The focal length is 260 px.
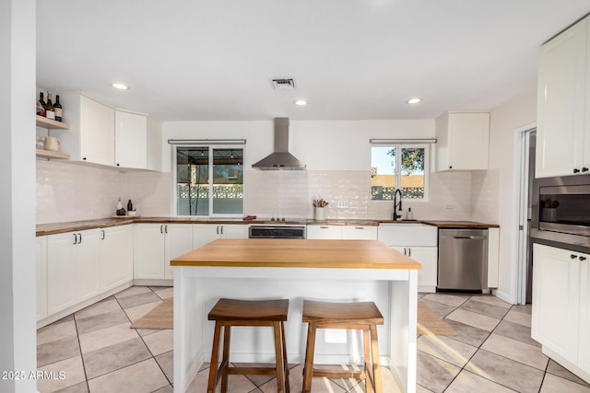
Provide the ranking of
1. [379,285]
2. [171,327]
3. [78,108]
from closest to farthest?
[379,285] → [171,327] → [78,108]

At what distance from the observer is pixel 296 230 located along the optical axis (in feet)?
12.0

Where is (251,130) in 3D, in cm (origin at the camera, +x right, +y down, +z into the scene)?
(-72, -110, 434)

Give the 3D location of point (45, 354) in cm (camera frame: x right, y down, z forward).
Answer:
(-201, 128, 212)

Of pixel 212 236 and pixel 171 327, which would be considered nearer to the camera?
pixel 171 327

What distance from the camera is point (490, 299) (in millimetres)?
3385

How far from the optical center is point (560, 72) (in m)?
1.96

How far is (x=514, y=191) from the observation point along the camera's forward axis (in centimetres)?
322

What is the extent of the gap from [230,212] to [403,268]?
3.41m

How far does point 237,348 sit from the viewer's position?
198 centimetres

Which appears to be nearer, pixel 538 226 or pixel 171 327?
pixel 538 226

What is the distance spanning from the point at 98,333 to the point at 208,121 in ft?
10.5

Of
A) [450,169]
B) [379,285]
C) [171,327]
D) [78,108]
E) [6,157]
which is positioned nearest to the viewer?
[6,157]

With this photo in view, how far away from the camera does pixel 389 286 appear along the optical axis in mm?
1903

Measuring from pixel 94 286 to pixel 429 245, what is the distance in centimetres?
426

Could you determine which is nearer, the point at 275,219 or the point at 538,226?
the point at 538,226

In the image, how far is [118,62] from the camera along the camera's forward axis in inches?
94.4

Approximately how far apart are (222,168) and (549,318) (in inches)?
168

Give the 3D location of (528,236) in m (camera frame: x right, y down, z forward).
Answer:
(2.87, 0.50, 3.23)

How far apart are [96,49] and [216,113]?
1.82 meters

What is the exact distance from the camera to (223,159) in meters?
4.46

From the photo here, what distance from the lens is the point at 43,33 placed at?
1.96 metres

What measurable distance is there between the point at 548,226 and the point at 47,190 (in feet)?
16.5
